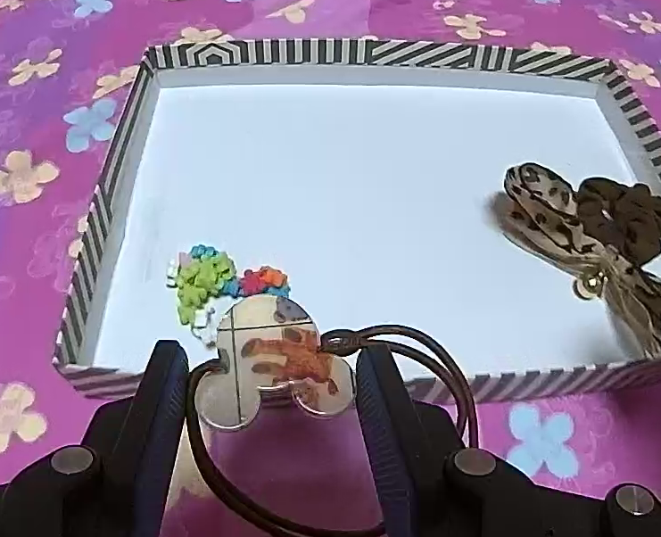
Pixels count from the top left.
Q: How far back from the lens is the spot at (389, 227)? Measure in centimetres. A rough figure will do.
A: roughly 29 centimetres
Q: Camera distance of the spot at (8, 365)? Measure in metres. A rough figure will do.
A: roughly 0.24 metres
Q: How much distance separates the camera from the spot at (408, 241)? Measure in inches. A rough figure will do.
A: roughly 11 inches
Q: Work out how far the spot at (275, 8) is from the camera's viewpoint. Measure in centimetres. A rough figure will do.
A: roughly 42 centimetres
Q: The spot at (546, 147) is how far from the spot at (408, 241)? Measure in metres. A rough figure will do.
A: roughly 0.13 metres
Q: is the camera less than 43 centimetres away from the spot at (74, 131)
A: yes
